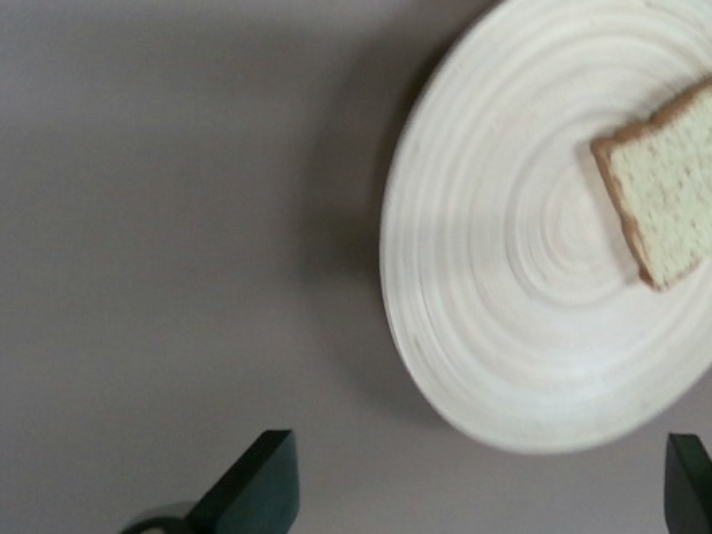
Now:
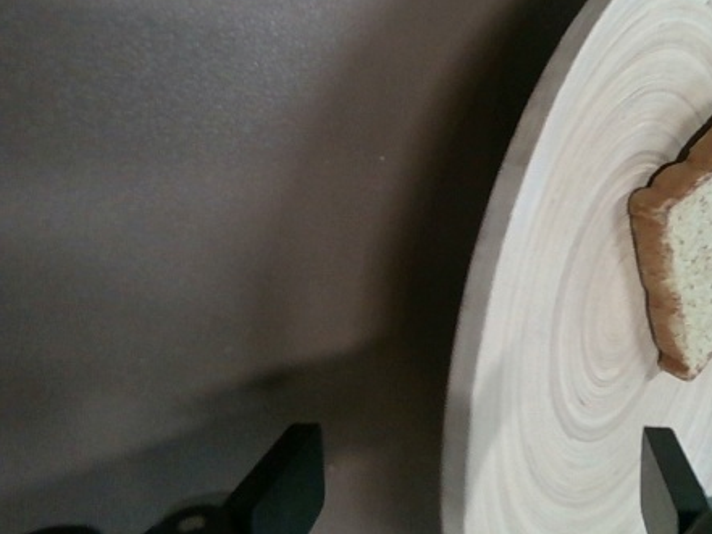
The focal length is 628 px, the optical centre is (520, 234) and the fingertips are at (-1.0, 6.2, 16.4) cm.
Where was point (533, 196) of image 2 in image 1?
[459, 122]
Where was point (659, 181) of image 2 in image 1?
[617, 131]
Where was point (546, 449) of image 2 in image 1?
[504, 297]
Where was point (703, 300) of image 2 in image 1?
[665, 228]
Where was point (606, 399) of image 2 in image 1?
[573, 284]
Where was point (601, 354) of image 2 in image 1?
[567, 249]
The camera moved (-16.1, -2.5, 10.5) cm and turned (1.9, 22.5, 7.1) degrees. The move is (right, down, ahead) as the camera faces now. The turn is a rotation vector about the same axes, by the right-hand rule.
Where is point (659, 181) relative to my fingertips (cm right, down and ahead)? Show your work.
Same point in image 1: (617, 131)
Lens distortion: small
Corrected for the turn = (617, 131) rotated by (-1.9, -22.5, -7.1) degrees = (355, 155)
Shift in x = 355 − 659 = -304 px
Pixels from centre = 355 − 520 = -165 px
Depth = (focal length × move right − pixels from centre × move ahead) / shift = (628 × (-16.1) − (-165) × 10.5) / (-304) = (-10110.8 − (-1732.5)) / (-304) = -8378.3 / (-304) = 27.6 cm
Right of the camera = (x − centre x) × depth / focal length = (659 − 520) × 27.6 / 628 = 6.1 cm
Down from the camera = (y − centre y) × depth / focal length = (181 − 234) × 27.6 / 628 = -2.3 cm
From the fingertips = (right, down, depth) − fingertips = (6.1, -2.3, 27.6) − (-1.0, 6.2, 16.4) = (7.1, -8.5, 11.2) cm
Would the fingertips close on that exact spot? no
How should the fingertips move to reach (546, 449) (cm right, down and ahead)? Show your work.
Same point in image 1: (504, 297)
Lens distortion: small
Corrected for the turn = (504, 297) rotated by (-1.9, -22.5, -7.1) degrees = (252, 343)
Shift in x = 252 − 546 = -294 px
Pixels from centre = 252 − 520 = -268 px
Depth = (focal length × move right − pixels from centre × move ahead) / shift = (628 × (-16.1) − (-268) × 10.5) / (-294) = (-10110.8 − (-2814)) / (-294) = -7296.8 / (-294) = 24.8 cm
Right of the camera = (x − centre x) × depth / focal length = (546 − 520) × 24.8 / 628 = 1.0 cm
Down from the camera = (y − centre y) × depth / focal length = (449 − 234) × 24.8 / 628 = 8.5 cm
From the fingertips = (right, down, depth) − fingertips = (1.0, 8.5, 24.8) − (-1.0, 6.2, 16.4) = (2.0, 2.3, 8.4) cm
Would the fingertips close on that exact spot? no
